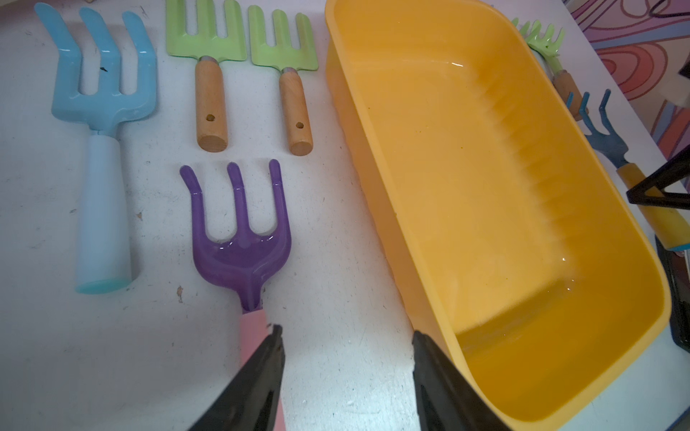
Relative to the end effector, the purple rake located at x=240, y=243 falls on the left.
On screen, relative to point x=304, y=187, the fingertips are lower.
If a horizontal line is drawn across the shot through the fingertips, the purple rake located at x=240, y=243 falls above it.
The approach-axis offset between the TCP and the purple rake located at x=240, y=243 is 9.3 cm.
